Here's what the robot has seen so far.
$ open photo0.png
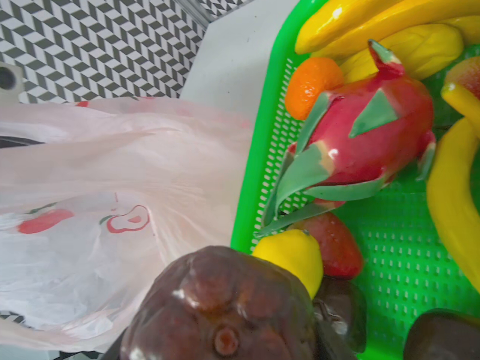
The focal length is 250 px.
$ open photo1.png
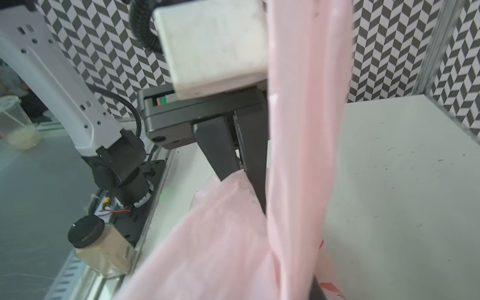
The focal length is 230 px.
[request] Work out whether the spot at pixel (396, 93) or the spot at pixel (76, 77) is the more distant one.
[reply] The spot at pixel (396, 93).
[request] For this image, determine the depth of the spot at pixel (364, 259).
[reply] About 34.7 cm.
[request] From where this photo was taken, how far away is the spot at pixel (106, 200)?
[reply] About 50.2 cm.
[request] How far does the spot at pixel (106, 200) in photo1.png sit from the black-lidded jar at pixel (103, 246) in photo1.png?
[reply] About 17.2 cm.
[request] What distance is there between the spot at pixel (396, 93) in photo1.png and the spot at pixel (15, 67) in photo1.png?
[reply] About 84.7 cm.
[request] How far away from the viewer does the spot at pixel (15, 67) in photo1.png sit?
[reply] About 31.3 cm.
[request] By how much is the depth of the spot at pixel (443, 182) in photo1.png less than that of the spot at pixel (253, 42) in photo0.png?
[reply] 13.7 cm.
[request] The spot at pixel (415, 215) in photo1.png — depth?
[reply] About 38.3 cm.
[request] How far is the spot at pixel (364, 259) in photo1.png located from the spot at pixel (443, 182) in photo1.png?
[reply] About 24.2 cm.
